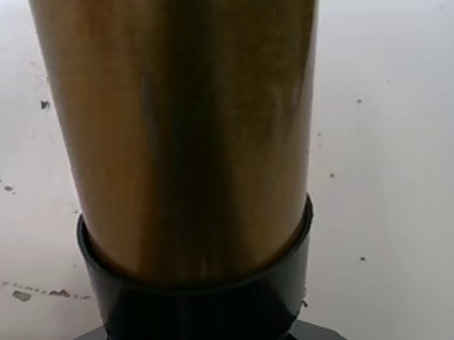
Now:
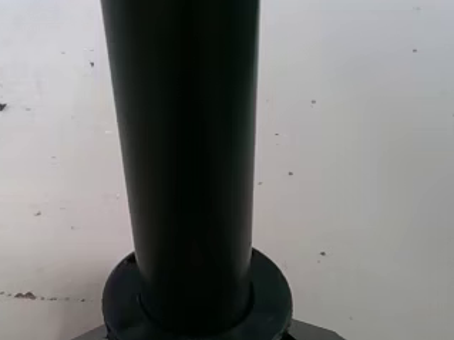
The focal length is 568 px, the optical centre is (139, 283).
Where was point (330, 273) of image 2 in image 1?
[363, 279]
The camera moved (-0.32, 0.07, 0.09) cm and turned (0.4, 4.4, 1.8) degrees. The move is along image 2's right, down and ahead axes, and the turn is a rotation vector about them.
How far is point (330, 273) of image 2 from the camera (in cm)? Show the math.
Match in image 1: (363, 279)
Lens distortion: small
Corrected for the turn = (363, 279) rotated by (-0.4, -4.4, -1.8) degrees = (314, 277)
Parallax in x = 314 − 330 = -16 px
Pixels from centre = 314 − 139 = 175 px
Depth = (focal length × move right − pixels from centre × move ahead) ÷ parallax = (568 × (-0.32) − 175 × 0.09) ÷ (-16) = (-181.76 − 15.75) ÷ (-16) = -197.51 ÷ (-16) = 12.3 cm
